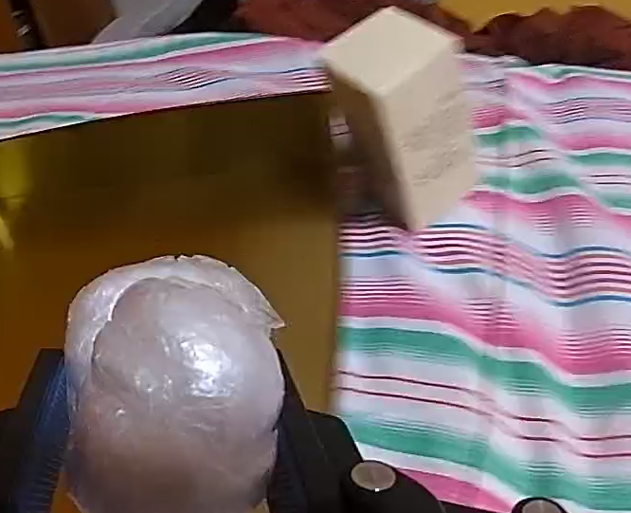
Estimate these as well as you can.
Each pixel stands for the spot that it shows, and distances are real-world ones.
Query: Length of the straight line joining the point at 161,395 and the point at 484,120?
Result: 34.0 centimeters
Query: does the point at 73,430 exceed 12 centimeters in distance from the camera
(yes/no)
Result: no
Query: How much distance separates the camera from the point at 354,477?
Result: 8.1 centimeters
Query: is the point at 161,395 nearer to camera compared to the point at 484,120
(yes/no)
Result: yes
